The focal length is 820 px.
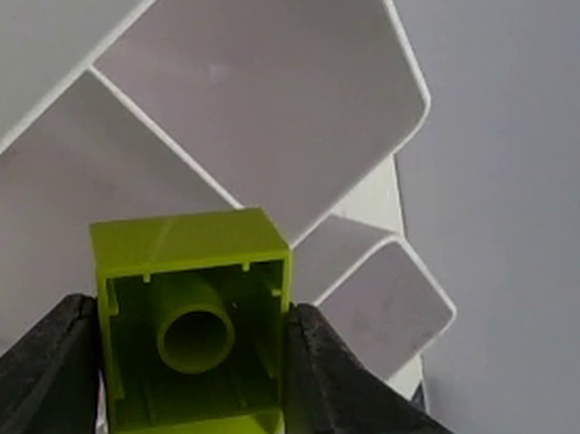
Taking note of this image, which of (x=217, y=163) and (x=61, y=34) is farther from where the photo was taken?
(x=217, y=163)

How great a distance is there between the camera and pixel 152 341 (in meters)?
0.146

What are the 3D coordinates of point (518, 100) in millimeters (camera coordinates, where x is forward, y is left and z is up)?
(467, -126, 65)

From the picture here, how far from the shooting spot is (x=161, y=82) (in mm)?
243

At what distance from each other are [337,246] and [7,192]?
0.348 feet

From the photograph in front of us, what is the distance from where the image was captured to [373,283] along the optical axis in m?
0.278

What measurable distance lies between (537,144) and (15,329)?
34.7 cm

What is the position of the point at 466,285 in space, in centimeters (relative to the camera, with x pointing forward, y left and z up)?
(64.1, -13.5, -5.3)

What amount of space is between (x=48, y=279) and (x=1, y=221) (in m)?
0.029

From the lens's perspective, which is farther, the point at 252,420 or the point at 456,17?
the point at 456,17

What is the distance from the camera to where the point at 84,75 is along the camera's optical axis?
138 millimetres

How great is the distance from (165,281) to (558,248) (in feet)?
1.484

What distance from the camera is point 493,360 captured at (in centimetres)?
70.8

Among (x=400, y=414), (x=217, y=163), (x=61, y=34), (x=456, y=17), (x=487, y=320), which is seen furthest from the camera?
(x=487, y=320)

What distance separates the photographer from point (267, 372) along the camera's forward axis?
0.150 metres

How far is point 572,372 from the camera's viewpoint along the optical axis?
65.8 cm

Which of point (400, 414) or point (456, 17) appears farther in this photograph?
point (456, 17)

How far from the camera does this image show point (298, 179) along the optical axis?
0.218m

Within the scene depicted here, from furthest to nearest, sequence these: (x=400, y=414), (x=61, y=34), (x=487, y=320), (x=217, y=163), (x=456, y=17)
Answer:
(x=487, y=320) > (x=456, y=17) > (x=217, y=163) > (x=61, y=34) > (x=400, y=414)

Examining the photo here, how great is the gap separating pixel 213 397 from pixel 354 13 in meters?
0.087

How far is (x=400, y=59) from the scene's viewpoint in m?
0.191

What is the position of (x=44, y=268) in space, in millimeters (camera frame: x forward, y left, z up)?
(233, 72, -15)

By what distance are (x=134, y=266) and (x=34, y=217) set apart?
0.121 meters
